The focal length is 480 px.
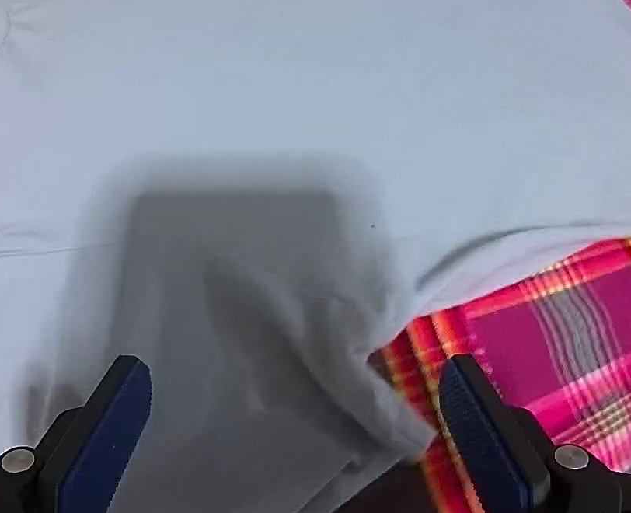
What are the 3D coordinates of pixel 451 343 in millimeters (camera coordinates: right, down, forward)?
(46, 30, 155)

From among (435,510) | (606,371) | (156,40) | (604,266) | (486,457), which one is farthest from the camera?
(156,40)

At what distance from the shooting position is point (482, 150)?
20.0 cm

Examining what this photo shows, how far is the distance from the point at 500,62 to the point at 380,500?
0.740 feet

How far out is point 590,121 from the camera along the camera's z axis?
22.0 cm

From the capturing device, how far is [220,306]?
15.3 cm

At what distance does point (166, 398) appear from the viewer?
0.136 m

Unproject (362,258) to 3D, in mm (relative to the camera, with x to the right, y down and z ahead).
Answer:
(16, 1, 167)

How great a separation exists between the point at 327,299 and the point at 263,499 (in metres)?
0.067

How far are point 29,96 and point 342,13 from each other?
175 mm

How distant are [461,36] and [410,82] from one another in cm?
6.2

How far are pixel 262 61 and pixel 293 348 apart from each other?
0.143 m

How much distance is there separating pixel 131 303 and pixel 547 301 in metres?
0.149

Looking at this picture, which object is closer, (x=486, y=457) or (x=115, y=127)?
(x=486, y=457)

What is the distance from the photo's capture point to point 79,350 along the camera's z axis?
140mm

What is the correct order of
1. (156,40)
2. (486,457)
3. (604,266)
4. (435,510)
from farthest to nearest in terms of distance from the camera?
(156,40) → (604,266) → (435,510) → (486,457)

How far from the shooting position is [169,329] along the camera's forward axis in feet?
0.484

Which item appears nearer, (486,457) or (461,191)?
(486,457)

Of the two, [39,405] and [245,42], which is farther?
[245,42]

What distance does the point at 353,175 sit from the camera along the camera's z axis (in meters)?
0.186

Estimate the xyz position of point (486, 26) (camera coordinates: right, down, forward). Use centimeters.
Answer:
(10.6, -13.9, 25.5)

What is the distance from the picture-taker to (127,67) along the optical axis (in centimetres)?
21.2

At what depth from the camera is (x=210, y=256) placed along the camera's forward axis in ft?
0.533
